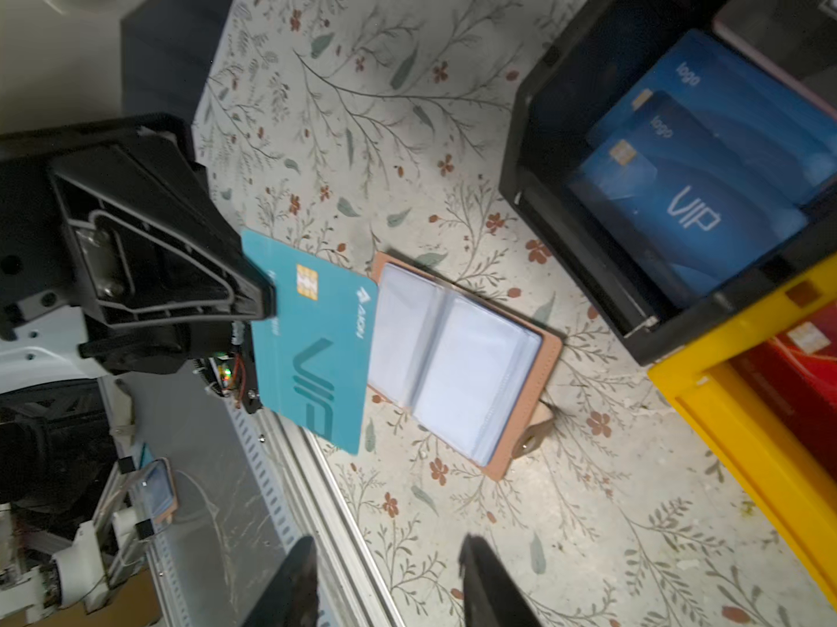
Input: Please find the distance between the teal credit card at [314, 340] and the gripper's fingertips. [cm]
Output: 7.7 cm from the fingertips.
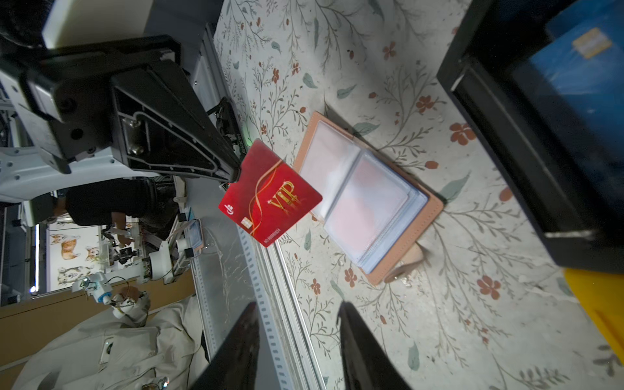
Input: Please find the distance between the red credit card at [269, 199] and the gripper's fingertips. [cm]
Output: 7.9 cm from the fingertips.
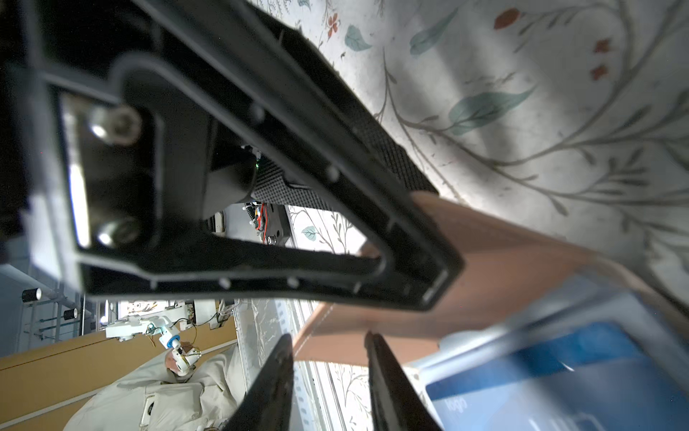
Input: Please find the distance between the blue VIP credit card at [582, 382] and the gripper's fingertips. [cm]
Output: 7.9 cm from the fingertips.
